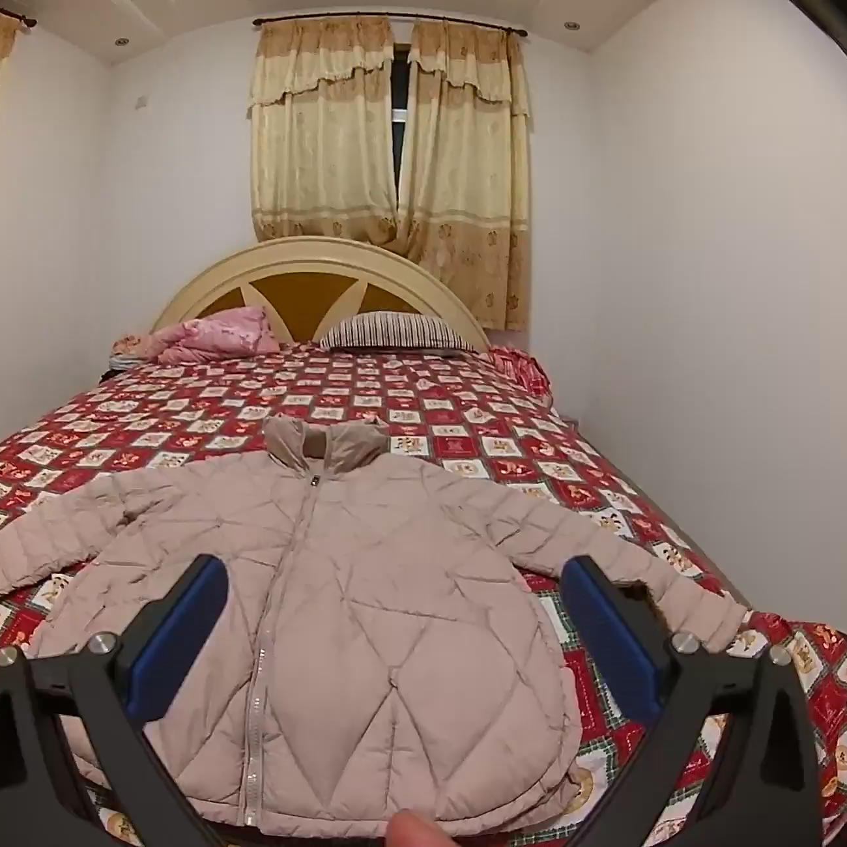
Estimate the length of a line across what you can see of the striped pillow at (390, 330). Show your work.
Real span: about 51.3 cm
Opposite edges: (330, 330), (454, 331)
Span in the image = sqrt((454 - 330)^2 + (331 - 330)^2) = 124 px
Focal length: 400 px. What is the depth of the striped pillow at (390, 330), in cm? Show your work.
Depth = focal length * real span / span in the image = 400 * 51.3 / 124 = 165.5 cm
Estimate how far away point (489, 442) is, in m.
0.79
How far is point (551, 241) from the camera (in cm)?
169.8
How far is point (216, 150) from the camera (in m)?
1.47
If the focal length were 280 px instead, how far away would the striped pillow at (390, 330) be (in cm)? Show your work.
Depth = focal length * real span / span in the image = 280 * 51.3 / 124 = 115.8 cm
